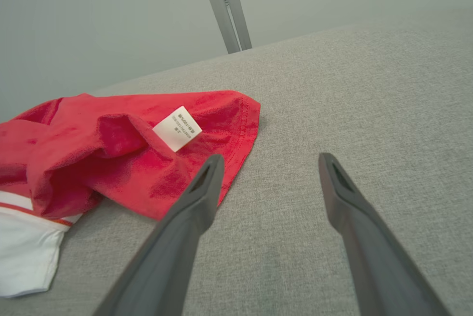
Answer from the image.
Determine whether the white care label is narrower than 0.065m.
Yes

